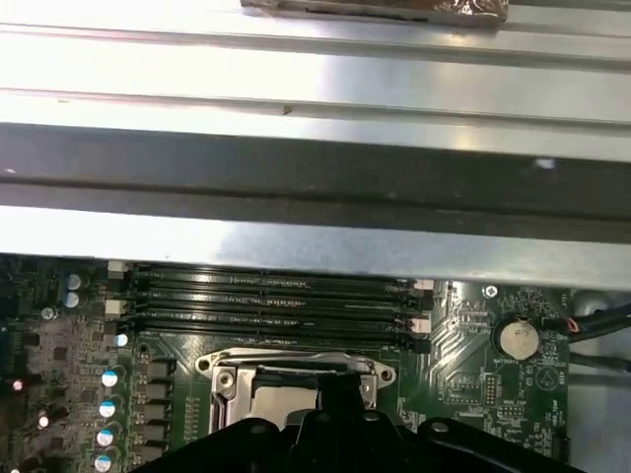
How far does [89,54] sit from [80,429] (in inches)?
8.32

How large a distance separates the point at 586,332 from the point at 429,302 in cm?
10.0

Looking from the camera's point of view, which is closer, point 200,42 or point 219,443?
point 219,443

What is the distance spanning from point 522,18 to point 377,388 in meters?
0.233

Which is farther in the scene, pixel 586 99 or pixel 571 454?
pixel 586 99

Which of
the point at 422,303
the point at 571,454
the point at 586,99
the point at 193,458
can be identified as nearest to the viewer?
the point at 193,458

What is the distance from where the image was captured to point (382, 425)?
0.354 feet

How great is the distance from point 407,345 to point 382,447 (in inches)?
3.85

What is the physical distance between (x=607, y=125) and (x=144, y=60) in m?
0.282

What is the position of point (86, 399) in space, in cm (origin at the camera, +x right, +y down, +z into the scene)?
(-11.6, 8.1, 19.7)

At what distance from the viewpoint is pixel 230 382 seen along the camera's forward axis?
0.194 metres

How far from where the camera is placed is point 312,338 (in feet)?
0.657

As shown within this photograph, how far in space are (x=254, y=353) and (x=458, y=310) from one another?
0.353ft

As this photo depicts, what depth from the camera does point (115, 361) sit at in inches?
7.85

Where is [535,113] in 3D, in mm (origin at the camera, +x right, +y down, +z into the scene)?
(134, -76, 233)

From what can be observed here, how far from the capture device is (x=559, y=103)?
23.3 centimetres

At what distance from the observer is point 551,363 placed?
0.203 m

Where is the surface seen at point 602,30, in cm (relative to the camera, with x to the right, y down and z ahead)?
(17.5, -12.7, 23.4)

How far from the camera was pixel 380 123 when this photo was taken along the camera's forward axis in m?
0.236

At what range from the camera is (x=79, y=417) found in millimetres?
198

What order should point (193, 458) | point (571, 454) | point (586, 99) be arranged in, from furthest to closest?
point (586, 99)
point (571, 454)
point (193, 458)

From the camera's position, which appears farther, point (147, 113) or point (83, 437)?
point (147, 113)

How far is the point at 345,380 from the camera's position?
0.470 feet
